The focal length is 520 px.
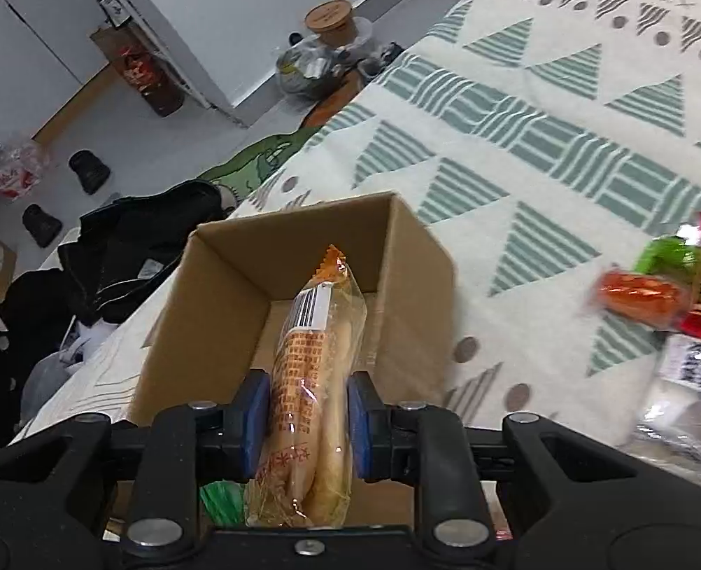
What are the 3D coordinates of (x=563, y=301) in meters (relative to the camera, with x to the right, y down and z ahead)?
(0.132, 0.011, 0.305)

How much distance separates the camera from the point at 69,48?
79.92 inches

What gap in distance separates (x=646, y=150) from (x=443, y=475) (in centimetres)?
34.8

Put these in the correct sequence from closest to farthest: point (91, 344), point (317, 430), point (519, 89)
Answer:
point (317, 430), point (519, 89), point (91, 344)

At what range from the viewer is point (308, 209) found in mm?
301

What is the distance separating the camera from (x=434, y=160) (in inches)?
16.44

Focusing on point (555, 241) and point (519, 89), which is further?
point (519, 89)

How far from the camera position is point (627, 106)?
0.354 metres

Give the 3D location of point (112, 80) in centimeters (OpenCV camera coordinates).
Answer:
(-113.3, -97.4, 218.3)

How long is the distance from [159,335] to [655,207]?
1.101 feet

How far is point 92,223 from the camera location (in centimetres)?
102.5

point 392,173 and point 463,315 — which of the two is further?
point 392,173

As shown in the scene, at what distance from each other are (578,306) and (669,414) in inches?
3.85

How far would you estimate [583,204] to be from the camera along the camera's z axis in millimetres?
335

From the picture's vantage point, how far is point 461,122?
1.402 feet

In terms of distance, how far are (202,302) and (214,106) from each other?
1415mm

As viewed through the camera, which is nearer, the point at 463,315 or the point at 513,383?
the point at 513,383

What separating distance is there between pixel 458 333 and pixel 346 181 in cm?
18.4

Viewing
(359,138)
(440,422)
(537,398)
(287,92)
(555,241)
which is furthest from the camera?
(287,92)

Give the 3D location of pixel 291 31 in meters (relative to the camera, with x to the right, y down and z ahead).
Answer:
(-0.162, -0.728, 1.377)

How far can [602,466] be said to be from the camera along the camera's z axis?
3.01 inches

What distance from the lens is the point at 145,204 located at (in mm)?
1107

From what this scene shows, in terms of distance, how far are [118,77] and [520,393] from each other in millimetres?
2482
